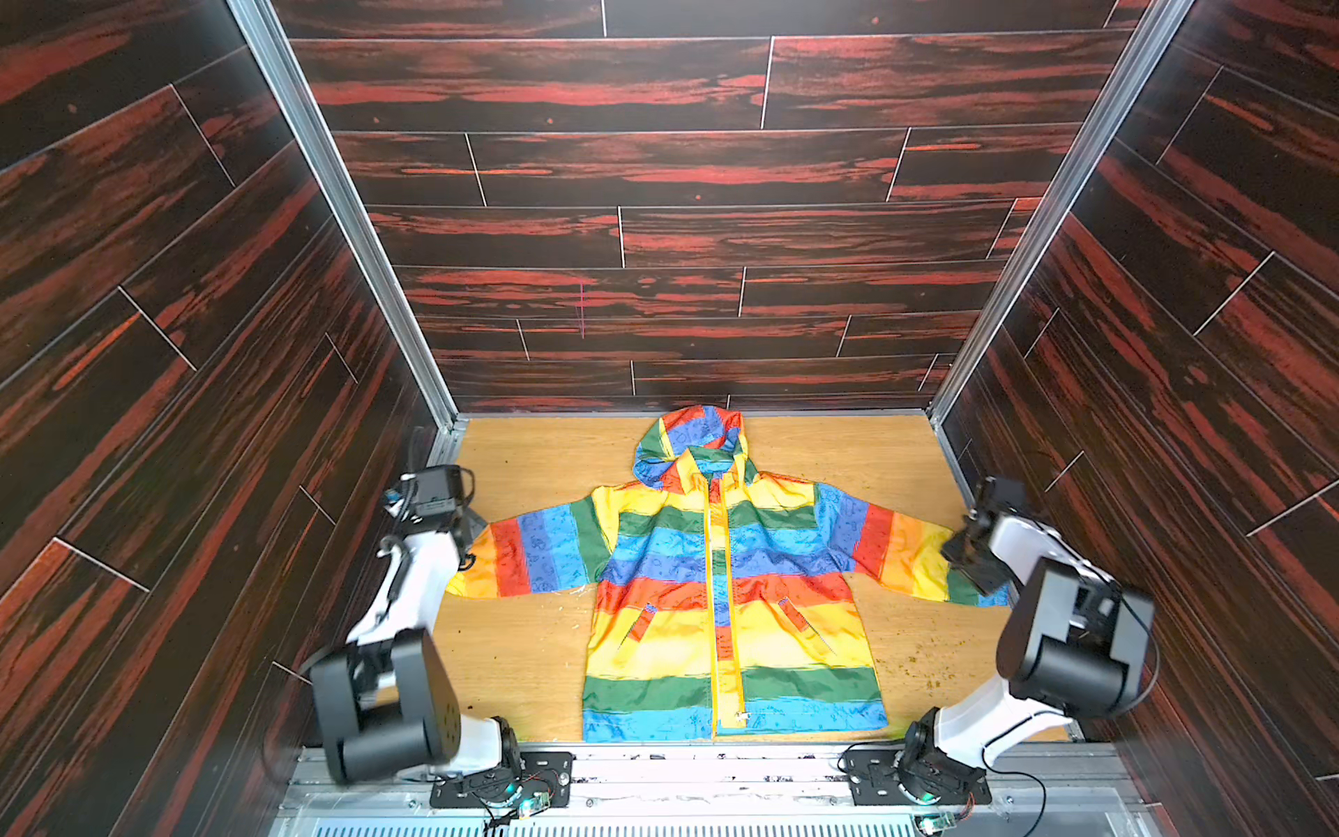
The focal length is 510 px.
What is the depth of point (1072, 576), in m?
0.487
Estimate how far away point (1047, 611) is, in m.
0.480
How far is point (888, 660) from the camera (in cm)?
86.4
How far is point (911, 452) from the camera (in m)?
1.175
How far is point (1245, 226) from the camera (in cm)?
58.7
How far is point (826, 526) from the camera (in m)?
1.009
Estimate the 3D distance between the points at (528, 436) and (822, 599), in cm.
73.8
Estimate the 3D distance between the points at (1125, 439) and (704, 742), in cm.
76.9
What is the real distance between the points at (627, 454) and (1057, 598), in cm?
82.3
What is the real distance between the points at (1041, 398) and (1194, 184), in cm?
35.2
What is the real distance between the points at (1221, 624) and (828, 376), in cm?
74.8
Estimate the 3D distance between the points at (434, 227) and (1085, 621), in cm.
108.4
